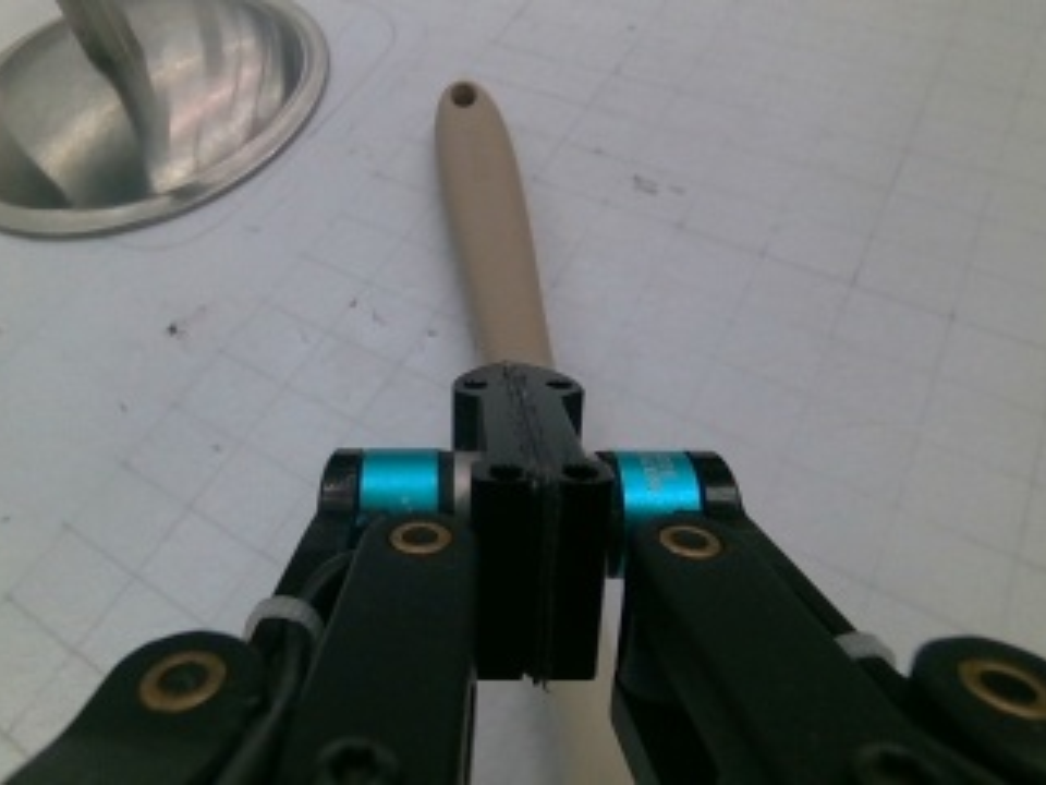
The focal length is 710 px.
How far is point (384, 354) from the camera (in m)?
0.193
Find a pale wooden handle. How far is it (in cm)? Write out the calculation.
Pixel: (482, 188)
Endpoints: (453, 233), (527, 219)
Apparent span = √((527 − 453)² + (233 − 219)²) = 75 px
Real span ≈ 2.1 cm
Distance = focal length × real span / apparent span = 710 × 2.1 / 75 = 19.9 cm
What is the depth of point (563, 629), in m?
0.074
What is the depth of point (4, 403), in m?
0.197
